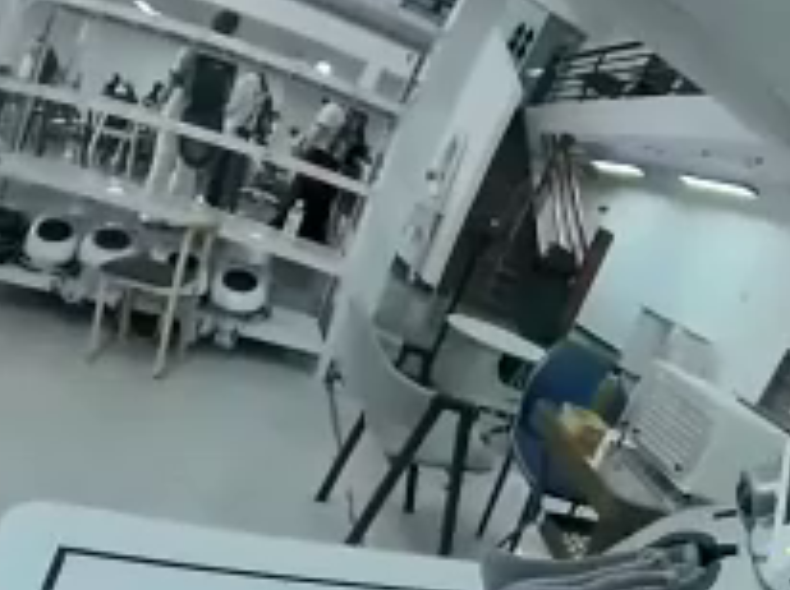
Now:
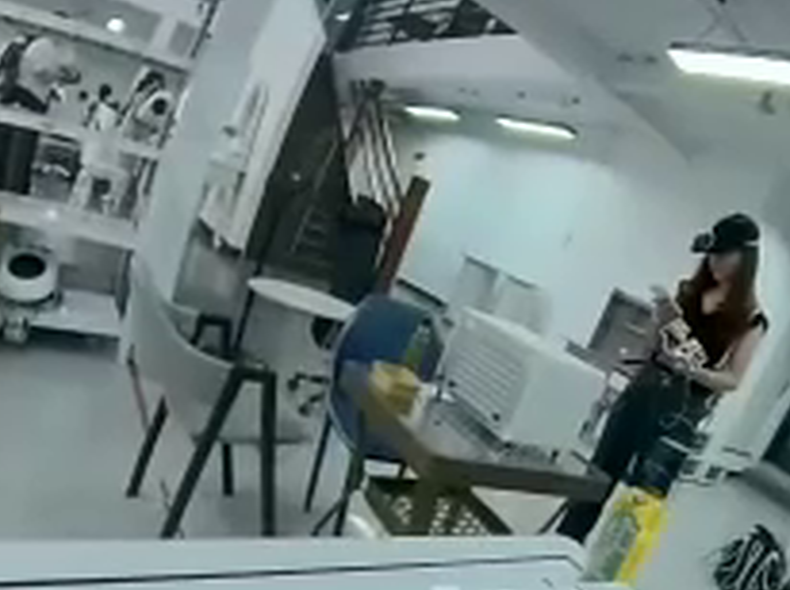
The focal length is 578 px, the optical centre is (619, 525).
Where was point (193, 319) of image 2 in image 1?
[398, 347]
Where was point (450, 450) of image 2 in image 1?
[630, 495]
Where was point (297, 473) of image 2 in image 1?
[477, 499]
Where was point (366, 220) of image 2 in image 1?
[556, 267]
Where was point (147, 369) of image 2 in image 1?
[349, 388]
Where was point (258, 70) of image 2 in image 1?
[459, 119]
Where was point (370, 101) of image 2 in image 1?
[559, 154]
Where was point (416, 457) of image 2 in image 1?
[598, 498]
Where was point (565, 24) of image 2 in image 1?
[754, 86]
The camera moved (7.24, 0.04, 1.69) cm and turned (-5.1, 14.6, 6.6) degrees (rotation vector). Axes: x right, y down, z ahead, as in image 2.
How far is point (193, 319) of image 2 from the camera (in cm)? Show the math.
Same point in image 1: (398, 347)
Lens distortion: too large to triangulate
Depth by eye: about 147.3 cm
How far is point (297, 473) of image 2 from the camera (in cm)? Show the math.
Same point in image 1: (477, 499)
Lens distortion: too large to triangulate
Depth by eye: about 225.7 cm
